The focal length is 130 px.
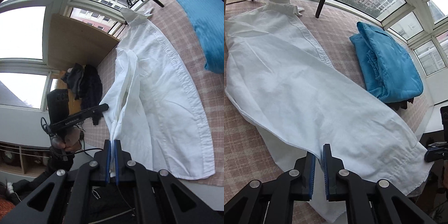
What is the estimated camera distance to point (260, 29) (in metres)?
0.209

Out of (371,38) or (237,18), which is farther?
(371,38)

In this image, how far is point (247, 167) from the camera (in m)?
0.154

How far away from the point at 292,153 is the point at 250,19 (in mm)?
322

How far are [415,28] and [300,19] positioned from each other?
125.5 centimetres

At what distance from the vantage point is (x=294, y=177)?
0.227 feet

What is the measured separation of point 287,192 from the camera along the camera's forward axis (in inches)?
2.18

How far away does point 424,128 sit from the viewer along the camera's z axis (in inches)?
26.83

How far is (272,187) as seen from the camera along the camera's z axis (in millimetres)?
62

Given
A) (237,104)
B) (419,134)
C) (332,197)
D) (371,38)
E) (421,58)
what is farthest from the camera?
(421,58)

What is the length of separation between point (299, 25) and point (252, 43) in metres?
0.170

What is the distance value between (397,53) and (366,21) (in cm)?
37.6

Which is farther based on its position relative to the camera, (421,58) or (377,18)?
(421,58)

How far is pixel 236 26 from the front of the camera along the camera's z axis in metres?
0.162

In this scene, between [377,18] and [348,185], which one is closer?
[348,185]

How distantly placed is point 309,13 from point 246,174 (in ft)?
1.596

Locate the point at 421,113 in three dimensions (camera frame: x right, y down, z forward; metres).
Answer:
(0.562, 0.009, 0.702)

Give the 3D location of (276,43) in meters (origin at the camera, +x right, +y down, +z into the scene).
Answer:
(-0.111, -0.133, 0.202)

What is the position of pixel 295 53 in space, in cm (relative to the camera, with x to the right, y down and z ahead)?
(-7.2, -10.9, 21.0)

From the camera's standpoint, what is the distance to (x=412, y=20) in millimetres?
771

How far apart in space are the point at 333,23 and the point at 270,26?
0.256m

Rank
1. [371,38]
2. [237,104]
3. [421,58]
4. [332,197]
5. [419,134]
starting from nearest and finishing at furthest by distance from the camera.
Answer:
[332,197], [237,104], [371,38], [419,134], [421,58]

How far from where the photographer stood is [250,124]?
177mm
